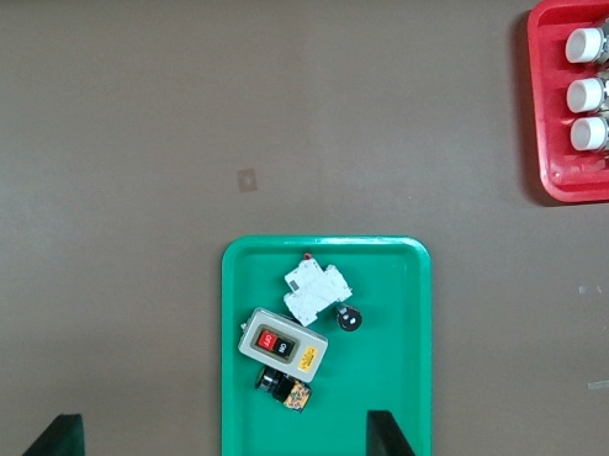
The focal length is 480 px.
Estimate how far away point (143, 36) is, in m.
0.62
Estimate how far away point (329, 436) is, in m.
0.62
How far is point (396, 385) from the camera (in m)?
0.62
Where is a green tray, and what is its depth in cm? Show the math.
Pixel: (280, 451)
Edges: (222, 367), (430, 367)
Span in pixels = 430 - 222 = 208 px
Real span ≈ 26.1 cm
Depth = focal length · real span / span in pixels = 480 · 26.1 / 208 = 60.2 cm
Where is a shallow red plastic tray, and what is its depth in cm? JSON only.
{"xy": [576, 176], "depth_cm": 62.3}
